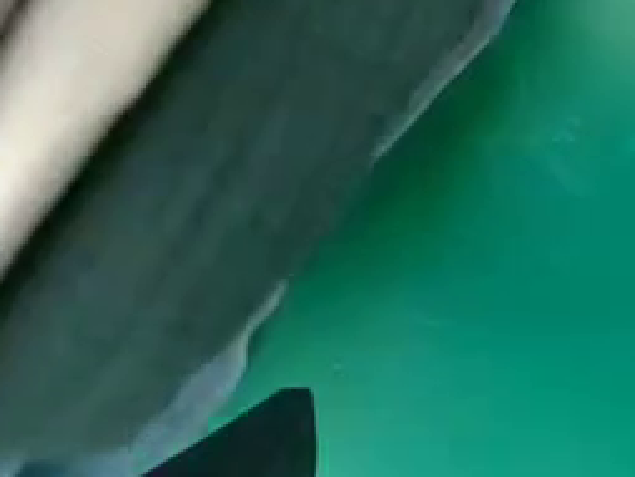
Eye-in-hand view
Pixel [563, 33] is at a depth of 149 mm.
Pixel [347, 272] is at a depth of 173 mm.
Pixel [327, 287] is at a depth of 175 mm.
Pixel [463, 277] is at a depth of 163 mm.
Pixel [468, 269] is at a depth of 162 mm.
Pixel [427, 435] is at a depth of 171 mm.
